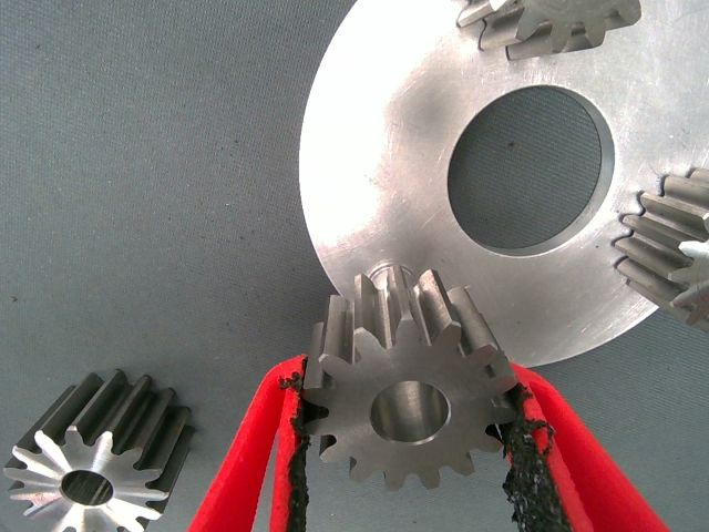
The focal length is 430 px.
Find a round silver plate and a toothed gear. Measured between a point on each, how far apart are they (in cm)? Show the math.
Round silver plate: pixel (404, 78), depth ≈ 11.8 cm
Toothed gear: pixel (410, 374), depth ≈ 8.0 cm
Gap across the image ≈ 7.2 cm
Depth gap = 11.8 - 8.0 = 3.8 cm
Straight-line distance = √(gap across the image² + depth gap²) = √(7.2² + 3.8²) = 8.1 cm
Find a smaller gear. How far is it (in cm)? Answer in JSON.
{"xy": [535, 28], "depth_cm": 9.2}
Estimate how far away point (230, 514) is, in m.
0.06
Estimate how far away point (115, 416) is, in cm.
14.1
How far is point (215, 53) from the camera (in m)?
0.12
